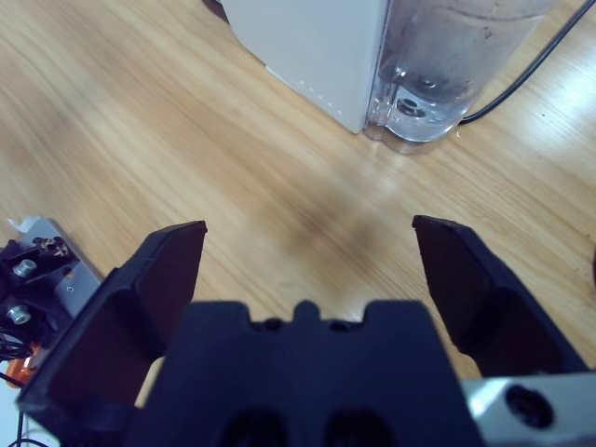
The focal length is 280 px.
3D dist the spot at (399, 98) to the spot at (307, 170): 10 cm.
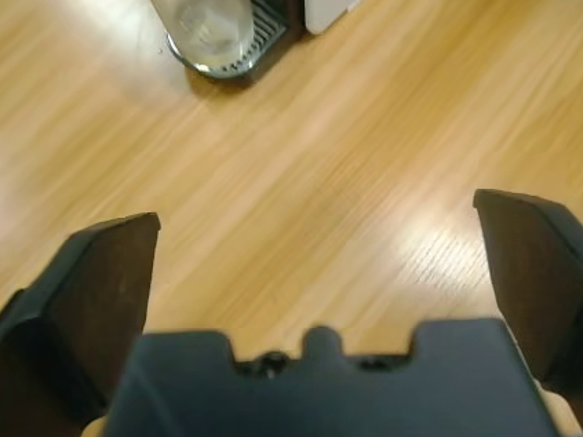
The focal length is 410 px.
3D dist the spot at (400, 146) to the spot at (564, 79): 16 cm.
